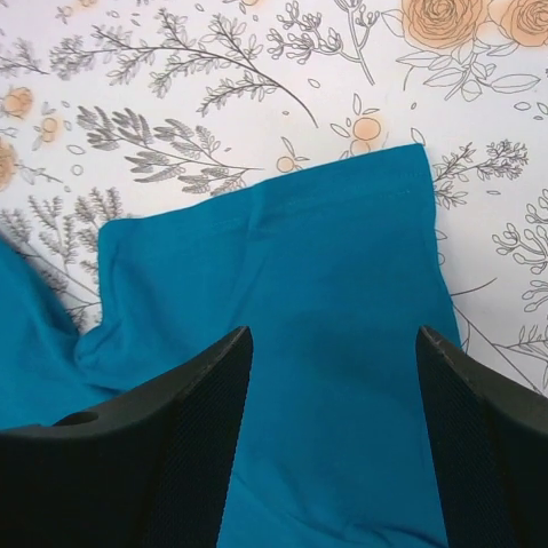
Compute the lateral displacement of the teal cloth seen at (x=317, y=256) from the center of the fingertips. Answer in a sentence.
To line the gripper up with the teal cloth seen at (x=317, y=256), it needs to move 0.8 centimeters to the left.
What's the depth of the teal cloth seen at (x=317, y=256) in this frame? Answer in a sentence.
Looking through the camera, the teal cloth seen at (x=317, y=256) is about 21.1 centimeters away.
